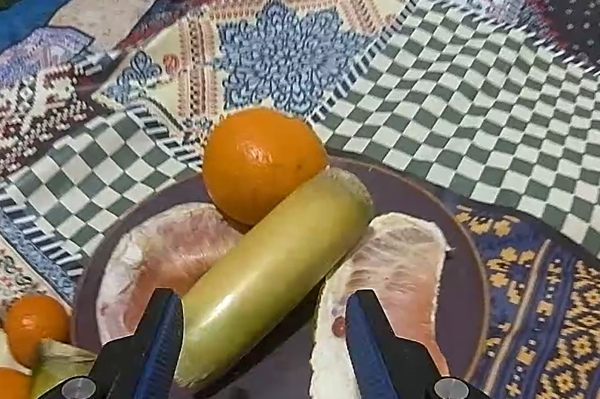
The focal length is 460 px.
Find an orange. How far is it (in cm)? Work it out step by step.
Location: (259, 154)
Opposite edges: (209, 195), (302, 120)
Span in pixels = sqrt((302 - 209)^2 + (195 - 120)^2) = 119 px
True span: about 6.2 cm
Distance = focal length * true span / span in pixels = 460 * 6.2 / 119 = 24.0 cm
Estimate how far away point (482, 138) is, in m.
0.272
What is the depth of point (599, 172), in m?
0.229
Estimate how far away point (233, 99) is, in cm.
33.2
